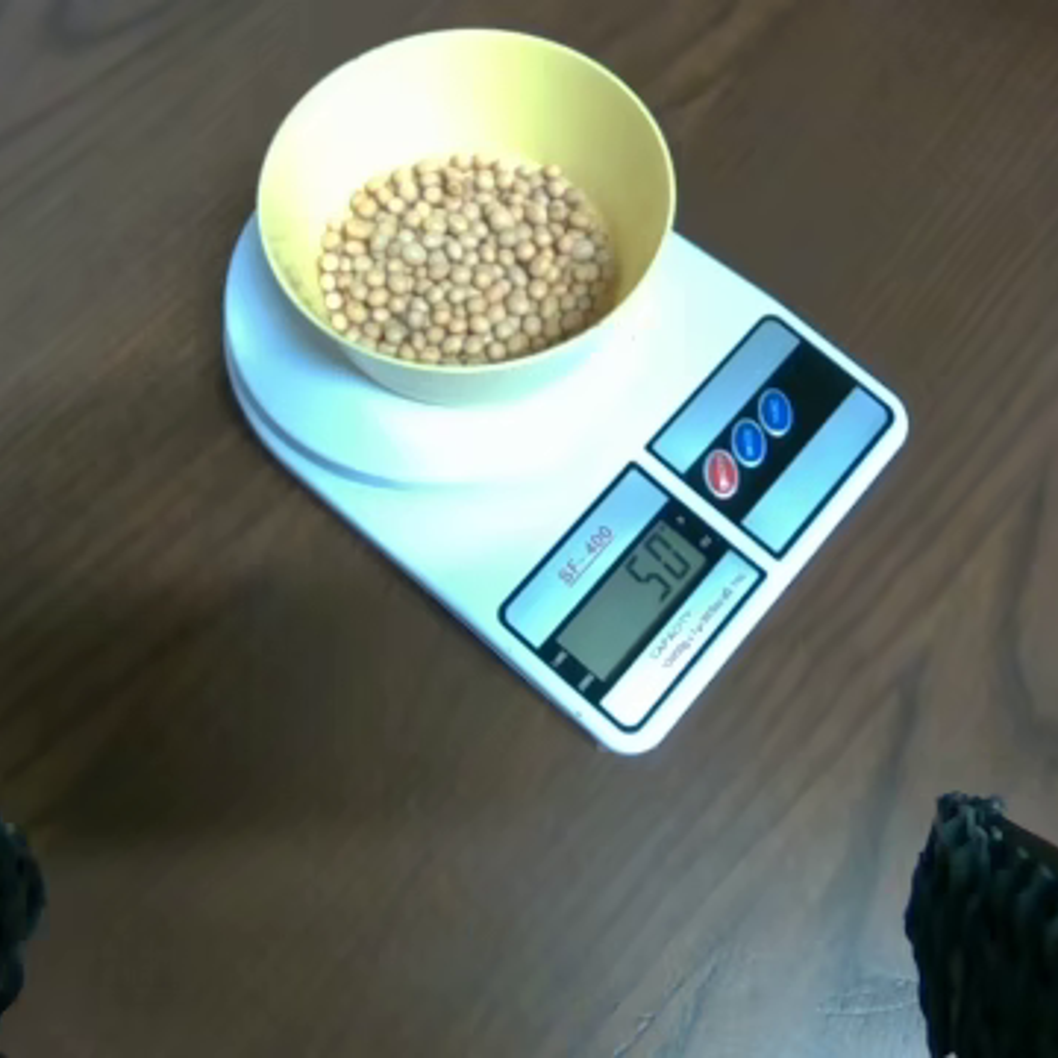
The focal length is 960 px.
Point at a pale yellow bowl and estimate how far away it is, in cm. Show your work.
Position in the image: (462, 89)
Opposite edges: (292, 113), (628, 301)
Size in the image = sqrt((628 - 292)^2 + (301 - 113)^2) = 385 px
Real size: about 11.6 cm
Depth = focal length * real size / size in the image = 960 * 11.6 / 385 = 28.9 cm
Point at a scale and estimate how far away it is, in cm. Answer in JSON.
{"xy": [606, 512], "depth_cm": 30.0}
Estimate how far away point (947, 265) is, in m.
0.350
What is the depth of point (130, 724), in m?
0.304
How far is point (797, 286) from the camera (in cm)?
35.0
